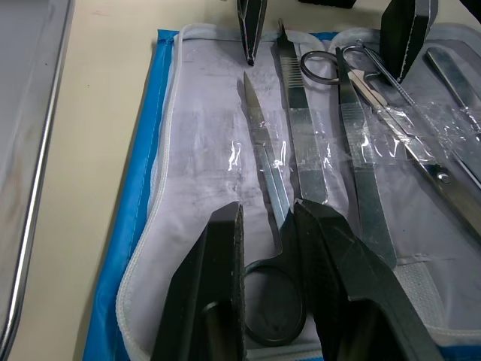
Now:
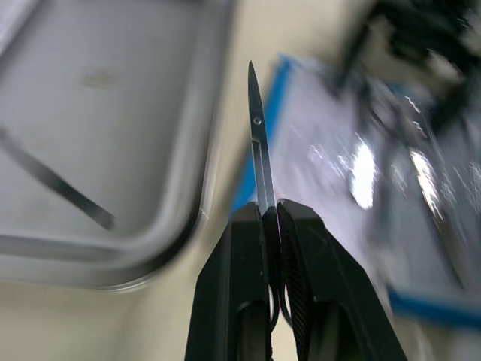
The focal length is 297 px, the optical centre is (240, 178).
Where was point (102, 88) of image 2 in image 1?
out of view
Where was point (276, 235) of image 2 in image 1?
on the gripper
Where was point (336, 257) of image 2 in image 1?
on the gripper
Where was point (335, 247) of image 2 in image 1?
on the gripper
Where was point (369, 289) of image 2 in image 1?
on the gripper
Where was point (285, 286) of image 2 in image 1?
on the gripper
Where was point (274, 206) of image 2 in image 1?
on the gripper
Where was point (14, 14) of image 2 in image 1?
out of view
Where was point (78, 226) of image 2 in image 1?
out of view
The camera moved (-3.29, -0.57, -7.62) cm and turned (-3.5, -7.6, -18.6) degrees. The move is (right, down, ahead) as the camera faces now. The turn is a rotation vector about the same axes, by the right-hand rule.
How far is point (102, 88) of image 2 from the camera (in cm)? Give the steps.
Match in image 1: out of view, so can't triangulate
Depth ≈ 23.3 cm
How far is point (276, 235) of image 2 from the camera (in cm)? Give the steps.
Match in image 1: it moves with the camera, so can't triangulate
Depth ≈ 9.1 cm
